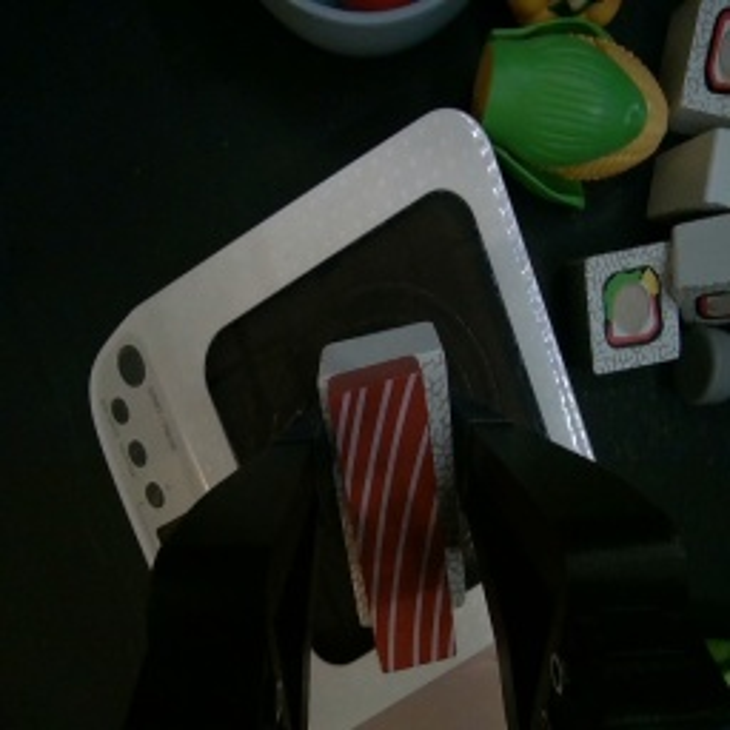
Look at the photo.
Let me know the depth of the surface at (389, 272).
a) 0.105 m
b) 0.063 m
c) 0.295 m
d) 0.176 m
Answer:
d
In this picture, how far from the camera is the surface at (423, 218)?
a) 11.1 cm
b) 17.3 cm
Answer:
b
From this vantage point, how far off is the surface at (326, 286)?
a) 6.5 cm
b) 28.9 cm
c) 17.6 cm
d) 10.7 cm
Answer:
c
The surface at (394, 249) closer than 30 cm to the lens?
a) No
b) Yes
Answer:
b
